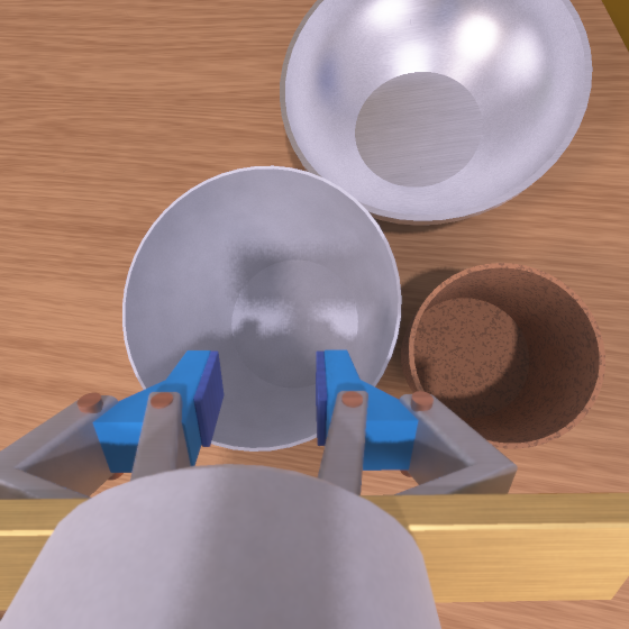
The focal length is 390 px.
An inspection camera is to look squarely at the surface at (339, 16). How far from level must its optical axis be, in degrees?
24°

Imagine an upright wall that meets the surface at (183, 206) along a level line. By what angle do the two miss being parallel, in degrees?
2°

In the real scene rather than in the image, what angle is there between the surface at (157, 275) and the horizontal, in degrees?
86°

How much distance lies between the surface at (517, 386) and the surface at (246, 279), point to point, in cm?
14.2 centimetres

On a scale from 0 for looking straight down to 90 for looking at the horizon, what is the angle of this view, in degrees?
11°

